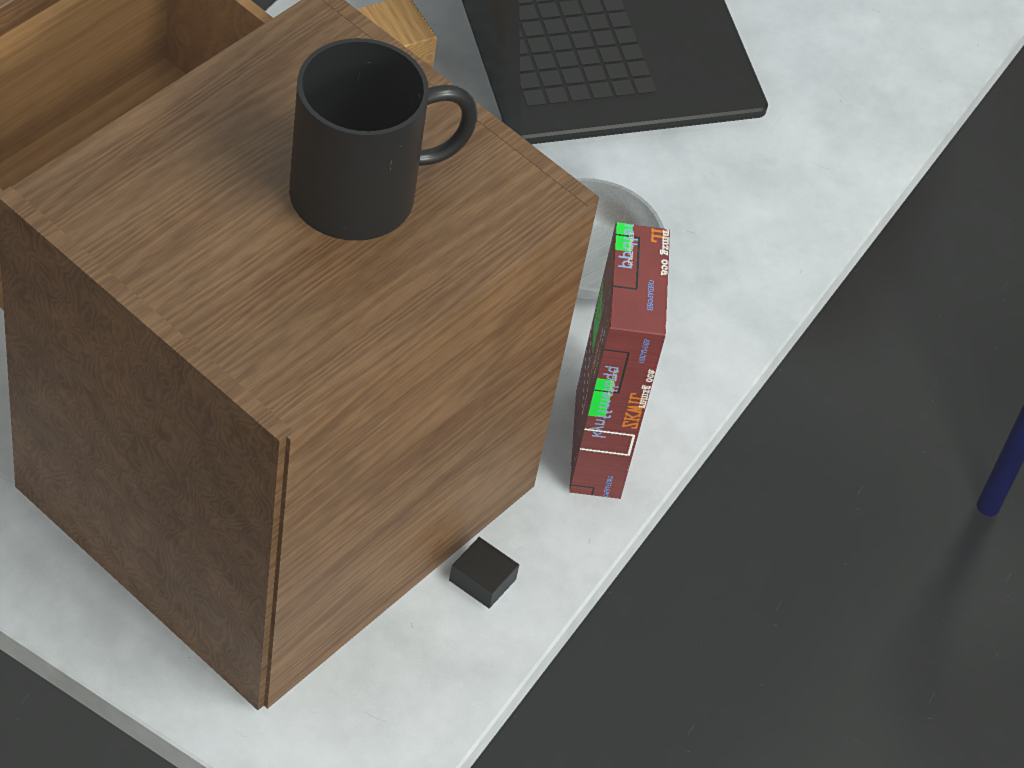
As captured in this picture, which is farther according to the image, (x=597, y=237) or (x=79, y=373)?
(x=597, y=237)

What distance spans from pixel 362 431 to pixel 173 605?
0.25 metres

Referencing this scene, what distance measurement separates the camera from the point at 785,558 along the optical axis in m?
2.90

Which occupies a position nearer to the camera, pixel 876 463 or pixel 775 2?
pixel 775 2

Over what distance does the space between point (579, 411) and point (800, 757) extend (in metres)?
1.01

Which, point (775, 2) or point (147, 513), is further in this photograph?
point (775, 2)

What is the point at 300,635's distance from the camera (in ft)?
5.49

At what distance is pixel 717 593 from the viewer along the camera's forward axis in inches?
112.46

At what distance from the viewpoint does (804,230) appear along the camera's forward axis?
2.03 m

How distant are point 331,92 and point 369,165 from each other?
7.6 cm

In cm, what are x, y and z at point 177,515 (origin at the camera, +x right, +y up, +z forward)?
(-21.4, -8.4, 162.2)

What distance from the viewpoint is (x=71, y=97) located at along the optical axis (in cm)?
177.0

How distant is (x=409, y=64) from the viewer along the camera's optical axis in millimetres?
1521

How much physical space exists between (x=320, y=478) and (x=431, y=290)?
13.2cm

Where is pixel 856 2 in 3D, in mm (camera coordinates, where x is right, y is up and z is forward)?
(299, 331, 2193)

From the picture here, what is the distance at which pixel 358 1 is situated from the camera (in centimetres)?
212.2

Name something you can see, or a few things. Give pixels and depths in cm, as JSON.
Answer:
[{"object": "block", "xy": [484, 572], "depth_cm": 177.3}, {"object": "box", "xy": [620, 359], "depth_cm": 171.8}]

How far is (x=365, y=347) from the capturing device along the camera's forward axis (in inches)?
59.36
